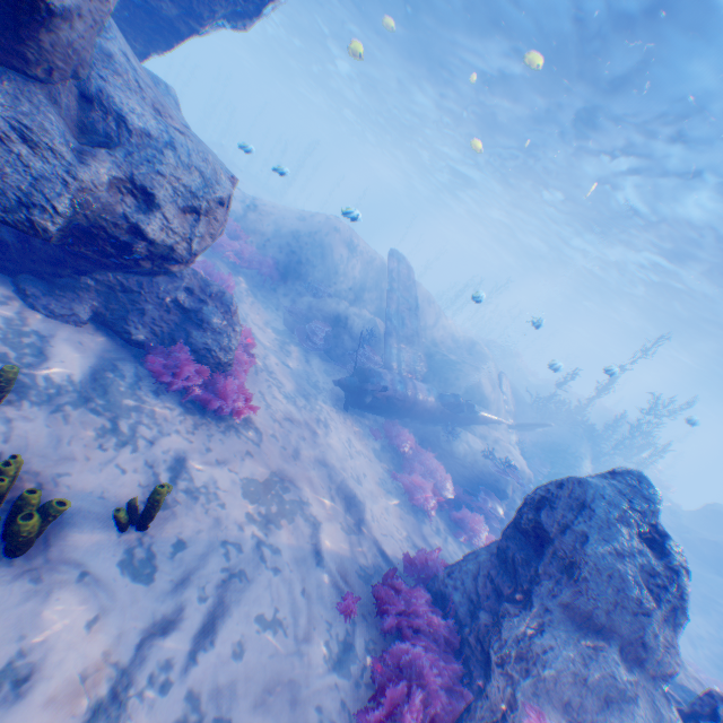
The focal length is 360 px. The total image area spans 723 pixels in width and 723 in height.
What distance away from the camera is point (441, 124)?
26.3 m

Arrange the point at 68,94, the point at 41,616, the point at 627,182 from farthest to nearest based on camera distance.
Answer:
the point at 627,182, the point at 68,94, the point at 41,616

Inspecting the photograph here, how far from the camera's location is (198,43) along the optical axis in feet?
260

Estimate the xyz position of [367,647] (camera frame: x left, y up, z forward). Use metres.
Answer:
(-0.08, -3.64, 4.59)

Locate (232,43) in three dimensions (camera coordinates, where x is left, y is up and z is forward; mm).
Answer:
(18942, 46568, 52938)

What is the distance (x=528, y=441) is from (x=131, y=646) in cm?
1948

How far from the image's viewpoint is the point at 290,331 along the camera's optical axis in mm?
13156

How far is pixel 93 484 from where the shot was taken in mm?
4184

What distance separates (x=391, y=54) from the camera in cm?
2192

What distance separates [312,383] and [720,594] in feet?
68.3

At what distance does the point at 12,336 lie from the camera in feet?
16.0

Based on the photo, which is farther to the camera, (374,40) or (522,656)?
(374,40)

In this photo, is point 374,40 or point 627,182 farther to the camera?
point 374,40

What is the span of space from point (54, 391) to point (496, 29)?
18.7m

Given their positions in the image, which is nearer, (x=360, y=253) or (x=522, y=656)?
(x=522, y=656)

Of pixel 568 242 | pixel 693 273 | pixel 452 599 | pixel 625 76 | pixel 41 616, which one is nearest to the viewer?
pixel 41 616

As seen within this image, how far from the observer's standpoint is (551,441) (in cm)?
1972

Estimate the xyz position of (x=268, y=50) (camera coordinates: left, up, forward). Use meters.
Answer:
(10.76, 35.94, 41.75)

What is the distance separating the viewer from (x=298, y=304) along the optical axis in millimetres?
14078

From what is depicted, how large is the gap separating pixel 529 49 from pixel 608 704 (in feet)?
61.9

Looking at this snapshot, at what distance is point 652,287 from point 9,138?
3379 cm

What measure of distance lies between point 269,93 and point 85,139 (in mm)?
86147

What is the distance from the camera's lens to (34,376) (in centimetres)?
470
